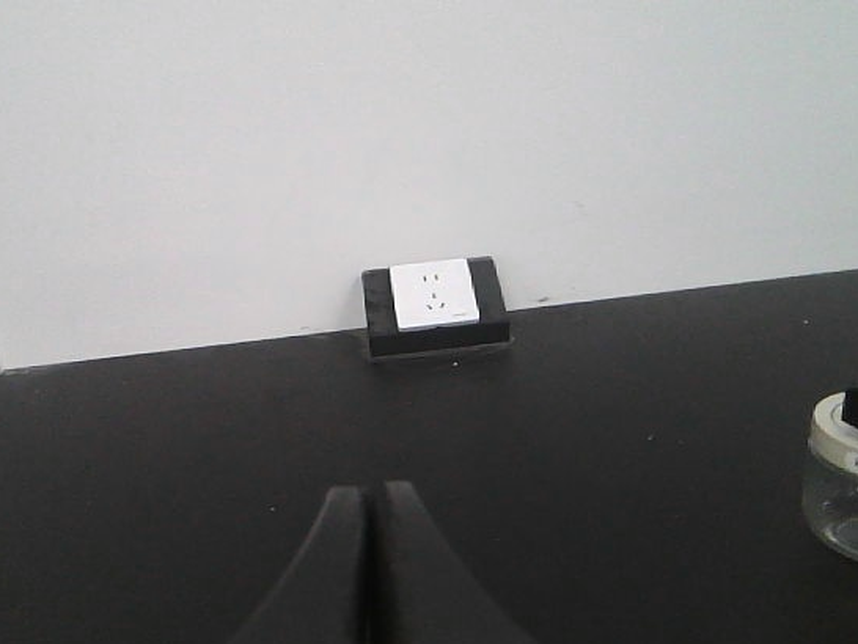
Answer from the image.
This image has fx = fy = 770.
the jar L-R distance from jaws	26.3cm right.
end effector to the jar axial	25.8cm.
